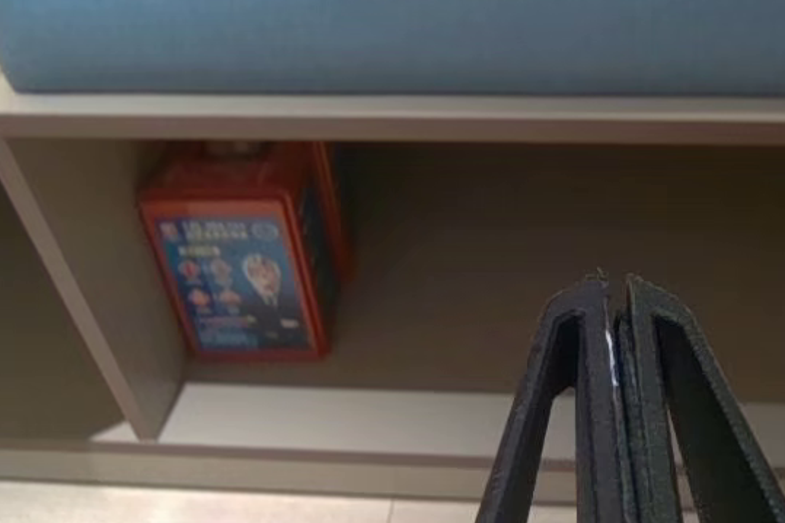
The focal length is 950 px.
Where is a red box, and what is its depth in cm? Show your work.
Position in the image: (239, 217)
Edge pixels: (156, 255), (335, 250)
Apparent span = √((335 − 156)² + (255 − 250)²) = 179 px
Real span ≈ 16.3 cm
Depth = focal length × real span / apparent span = 950 × 16.3 / 179 = 86.5 cm
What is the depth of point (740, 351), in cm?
91.6
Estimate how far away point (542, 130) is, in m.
0.60
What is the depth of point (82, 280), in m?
0.74
